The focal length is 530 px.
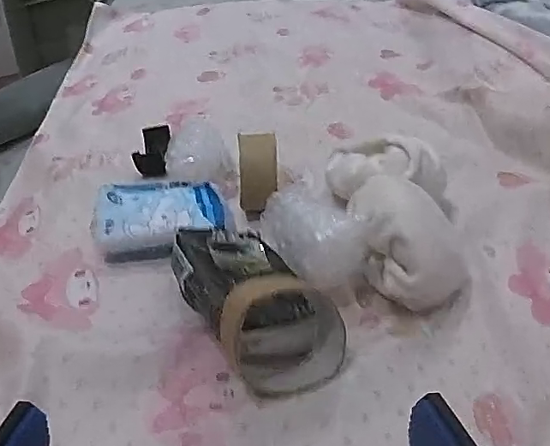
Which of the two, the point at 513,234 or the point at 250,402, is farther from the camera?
the point at 513,234

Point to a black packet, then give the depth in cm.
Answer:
(221, 272), 23.5 cm

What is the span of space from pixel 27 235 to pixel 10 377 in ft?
0.424

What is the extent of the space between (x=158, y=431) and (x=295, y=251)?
4.23 inches

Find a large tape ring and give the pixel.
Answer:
(283,336)

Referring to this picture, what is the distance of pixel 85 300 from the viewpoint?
266 mm

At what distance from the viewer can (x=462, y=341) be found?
23.5 centimetres

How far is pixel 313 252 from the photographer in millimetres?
247

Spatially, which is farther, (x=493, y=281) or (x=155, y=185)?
(x=155, y=185)

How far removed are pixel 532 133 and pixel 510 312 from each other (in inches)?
6.96

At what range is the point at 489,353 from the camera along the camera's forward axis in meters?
0.228

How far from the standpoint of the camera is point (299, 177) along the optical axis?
36.0 cm

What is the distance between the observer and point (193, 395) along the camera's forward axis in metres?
0.213

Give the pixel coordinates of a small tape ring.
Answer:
(257,171)

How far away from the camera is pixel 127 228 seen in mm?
288

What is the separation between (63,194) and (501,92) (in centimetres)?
35.2

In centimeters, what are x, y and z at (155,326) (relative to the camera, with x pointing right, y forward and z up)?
(-5.9, 25.2, -5.1)

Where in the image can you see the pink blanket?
[401, 92]

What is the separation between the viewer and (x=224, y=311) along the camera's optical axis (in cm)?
20.7

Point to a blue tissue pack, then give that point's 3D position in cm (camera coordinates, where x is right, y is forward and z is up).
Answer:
(163,218), at (-6.4, 29.6, 0.3)

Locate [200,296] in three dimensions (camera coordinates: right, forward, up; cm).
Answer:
(-3.2, 22.5, -3.2)

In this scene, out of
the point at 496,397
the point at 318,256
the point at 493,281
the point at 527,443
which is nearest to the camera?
the point at 527,443
